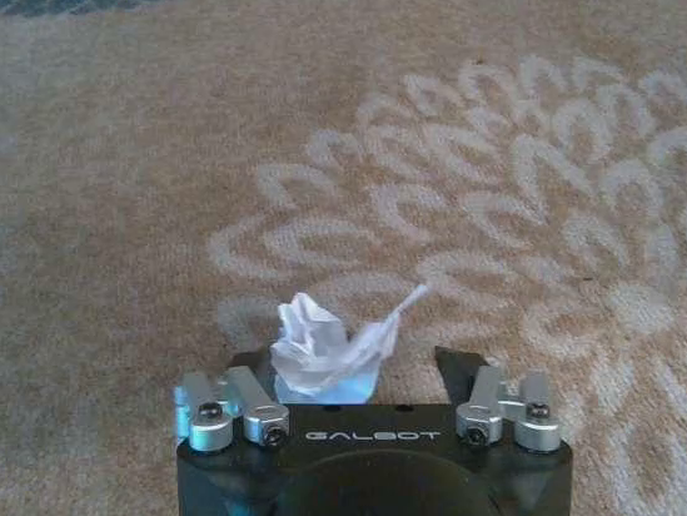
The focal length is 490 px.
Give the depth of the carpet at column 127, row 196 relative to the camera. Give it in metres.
0.302 m

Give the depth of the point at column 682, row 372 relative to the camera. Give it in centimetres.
23.9 cm

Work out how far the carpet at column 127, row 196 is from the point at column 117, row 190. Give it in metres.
0.009 m

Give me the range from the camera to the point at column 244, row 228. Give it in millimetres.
288 mm

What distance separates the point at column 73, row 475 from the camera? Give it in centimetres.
21.2 cm

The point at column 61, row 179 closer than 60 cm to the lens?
yes

